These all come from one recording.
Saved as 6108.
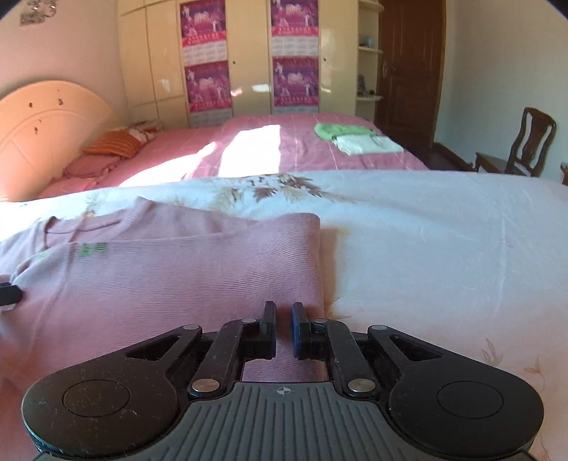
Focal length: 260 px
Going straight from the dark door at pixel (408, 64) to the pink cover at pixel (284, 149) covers 2249 millimeters.
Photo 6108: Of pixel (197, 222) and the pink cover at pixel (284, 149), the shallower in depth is pixel (197, 222).
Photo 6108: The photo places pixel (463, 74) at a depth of 1865 millimeters.
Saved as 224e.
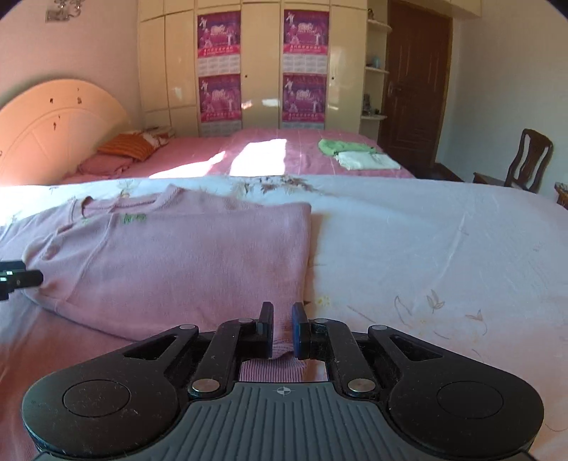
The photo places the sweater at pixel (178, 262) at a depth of 232 millimeters.
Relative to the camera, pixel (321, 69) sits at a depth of 1886 millimeters.
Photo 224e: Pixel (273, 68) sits 1875 millimeters from the camera.
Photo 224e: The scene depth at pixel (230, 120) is 2139 millimeters.
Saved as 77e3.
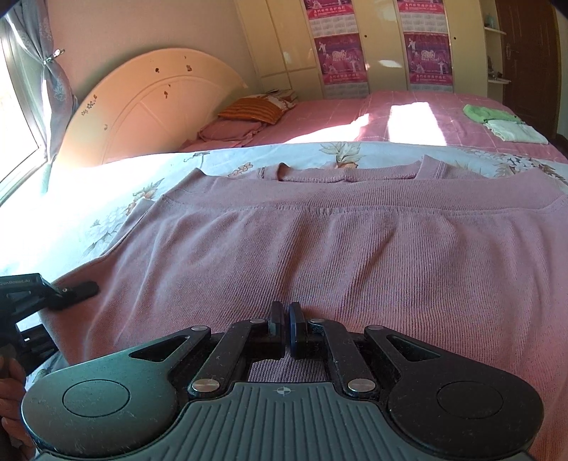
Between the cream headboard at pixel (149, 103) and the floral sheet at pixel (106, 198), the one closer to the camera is the floral sheet.
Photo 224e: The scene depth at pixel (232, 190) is 347 millimeters.
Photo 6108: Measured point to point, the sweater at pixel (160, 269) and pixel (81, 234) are 144 millimeters apart.
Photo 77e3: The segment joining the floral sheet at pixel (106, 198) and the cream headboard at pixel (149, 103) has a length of 1002 millimeters.
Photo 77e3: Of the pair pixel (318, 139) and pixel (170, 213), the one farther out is pixel (318, 139).
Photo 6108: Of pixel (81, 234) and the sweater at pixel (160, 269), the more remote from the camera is pixel (81, 234).
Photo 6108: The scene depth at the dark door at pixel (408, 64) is 2078 millimeters.
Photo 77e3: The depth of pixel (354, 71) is 1781 millimeters.
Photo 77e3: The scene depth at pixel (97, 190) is 469 millimeters.
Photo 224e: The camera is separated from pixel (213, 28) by 1613 millimeters.
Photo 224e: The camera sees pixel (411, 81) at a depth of 2234 millimeters.
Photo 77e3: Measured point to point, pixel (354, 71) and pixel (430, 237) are 2209 millimeters apart.
